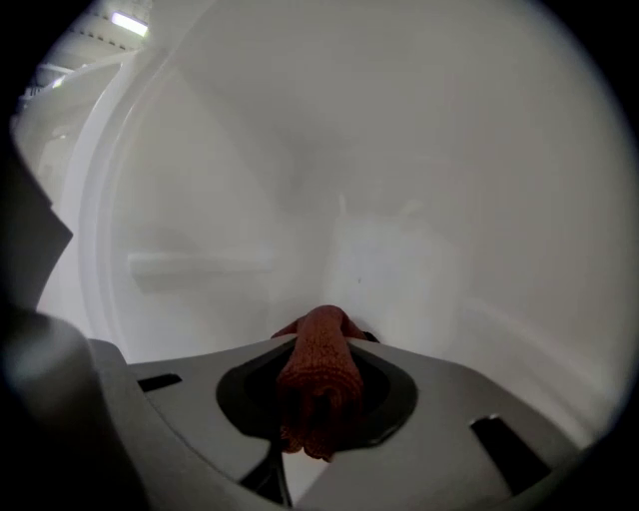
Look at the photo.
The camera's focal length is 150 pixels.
more distant: the cabinet at column 419, row 241 or the cloth at column 320, row 383:
The cabinet
deeper of the surface at column 326, row 294 and the surface at column 433, row 297:
The surface at column 326, row 294
the surface at column 283, row 172 depth beyond the surface at column 247, row 183:
2.4 centimeters
dist the cloth at column 320, row 383 to the cabinet at column 419, row 241:
13.0 centimeters
measured distance the surface at column 346, row 162 to the surface at column 433, row 297:
15.6 centimeters
the surface at column 283, row 172 → the surface at column 359, row 245 length:
11.5 centimeters
